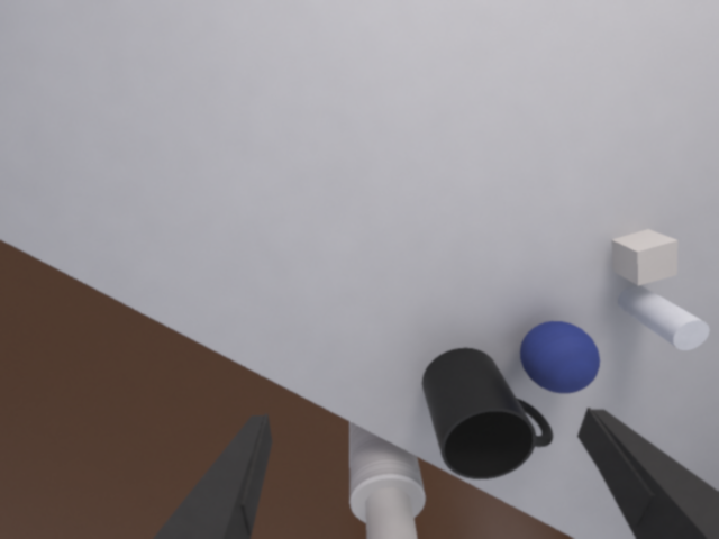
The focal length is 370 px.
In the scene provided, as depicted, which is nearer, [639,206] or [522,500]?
[639,206]

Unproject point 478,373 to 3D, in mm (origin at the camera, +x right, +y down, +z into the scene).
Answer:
(110, 97, 348)

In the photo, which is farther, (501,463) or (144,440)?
(144,440)

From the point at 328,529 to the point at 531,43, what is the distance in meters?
1.68

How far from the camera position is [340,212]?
32.8cm

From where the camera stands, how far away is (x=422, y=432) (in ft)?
1.41

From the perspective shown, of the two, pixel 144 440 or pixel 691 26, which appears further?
pixel 144 440

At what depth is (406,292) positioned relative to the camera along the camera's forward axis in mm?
360

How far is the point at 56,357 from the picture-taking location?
1112 mm

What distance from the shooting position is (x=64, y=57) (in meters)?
0.28

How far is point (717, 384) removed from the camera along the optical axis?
41.6 centimetres

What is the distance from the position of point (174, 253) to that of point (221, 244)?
0.144 feet

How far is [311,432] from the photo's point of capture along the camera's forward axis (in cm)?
125.8

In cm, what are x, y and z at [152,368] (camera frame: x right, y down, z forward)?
(-63.1, 30.3, 113.8)

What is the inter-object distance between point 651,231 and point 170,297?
1.464ft

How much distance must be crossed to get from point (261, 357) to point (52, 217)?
0.723 ft

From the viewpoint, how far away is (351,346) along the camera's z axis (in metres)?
0.38
